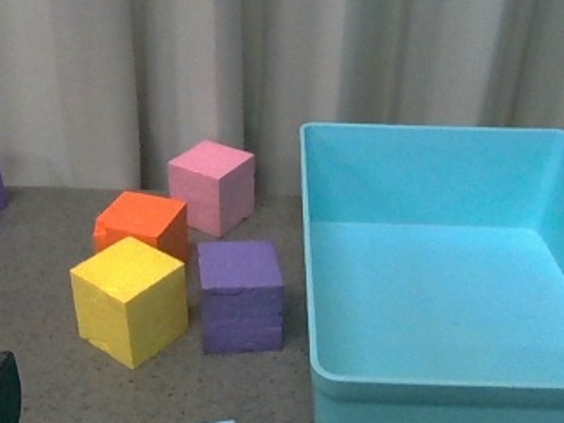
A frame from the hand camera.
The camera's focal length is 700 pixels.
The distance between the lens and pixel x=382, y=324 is 54.2 centimetres.
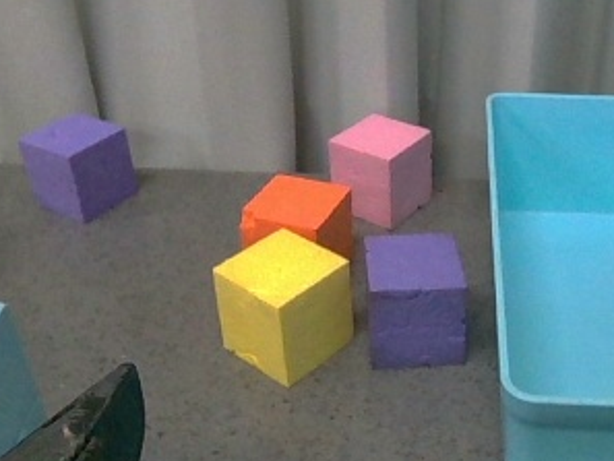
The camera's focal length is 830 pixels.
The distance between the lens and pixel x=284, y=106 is 72.1 centimetres.
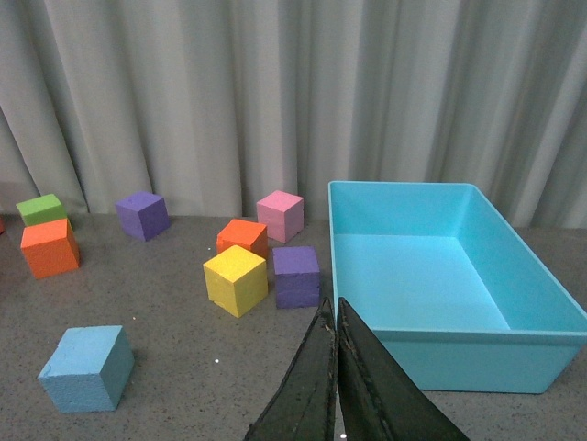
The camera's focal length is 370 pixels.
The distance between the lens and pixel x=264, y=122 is 63.0 centimetres.
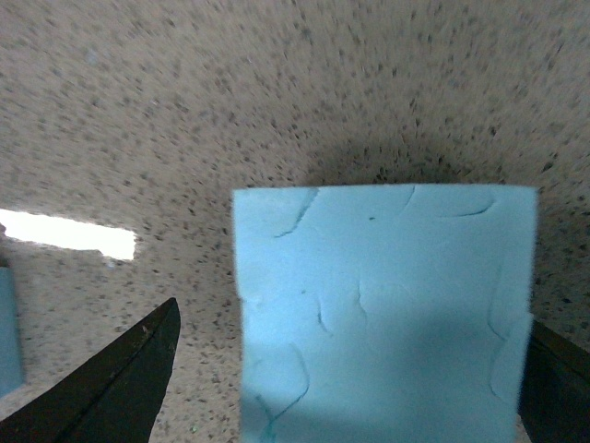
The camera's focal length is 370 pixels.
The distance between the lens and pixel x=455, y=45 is 11.4 centimetres.
